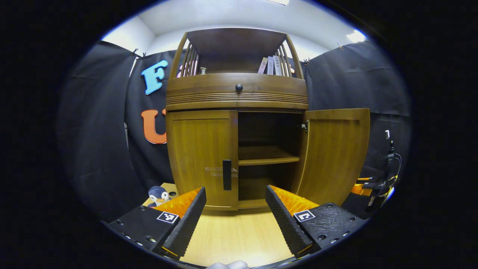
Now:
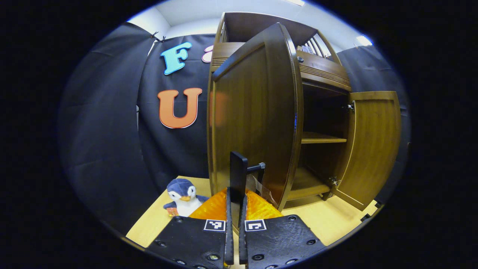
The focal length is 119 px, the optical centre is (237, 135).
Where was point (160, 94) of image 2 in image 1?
[143, 113]
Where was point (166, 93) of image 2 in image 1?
[148, 112]
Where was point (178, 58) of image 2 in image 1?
[156, 78]
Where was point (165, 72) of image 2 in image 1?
[146, 92]
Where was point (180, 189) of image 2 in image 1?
[156, 194]
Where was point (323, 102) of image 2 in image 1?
[284, 118]
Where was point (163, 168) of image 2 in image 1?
[151, 176]
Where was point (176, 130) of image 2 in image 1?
[158, 145]
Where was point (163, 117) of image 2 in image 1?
[146, 133]
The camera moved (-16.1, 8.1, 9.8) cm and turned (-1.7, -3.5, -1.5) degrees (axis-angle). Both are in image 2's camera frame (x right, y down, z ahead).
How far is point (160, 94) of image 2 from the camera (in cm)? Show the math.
Same point in image 1: (143, 113)
Lens distortion: too large to triangulate
Depth by eye ~ 65.3 cm
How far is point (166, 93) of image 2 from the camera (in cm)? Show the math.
Same point in image 1: (148, 112)
Lens distortion: too large to triangulate
Depth by eye ~ 66.2 cm
